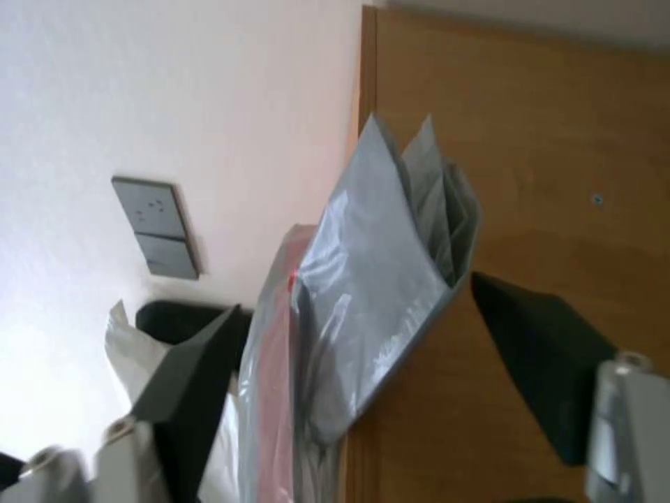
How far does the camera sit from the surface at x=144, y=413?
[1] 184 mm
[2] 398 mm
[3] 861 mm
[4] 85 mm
[4]
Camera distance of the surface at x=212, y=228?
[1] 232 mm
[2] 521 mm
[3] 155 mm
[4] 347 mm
[2]
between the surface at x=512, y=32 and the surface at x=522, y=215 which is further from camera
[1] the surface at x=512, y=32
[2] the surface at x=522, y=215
[1]
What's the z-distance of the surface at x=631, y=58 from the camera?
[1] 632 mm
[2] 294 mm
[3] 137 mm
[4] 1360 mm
[2]
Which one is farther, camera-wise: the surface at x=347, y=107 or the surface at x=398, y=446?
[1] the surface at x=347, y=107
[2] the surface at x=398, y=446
[1]
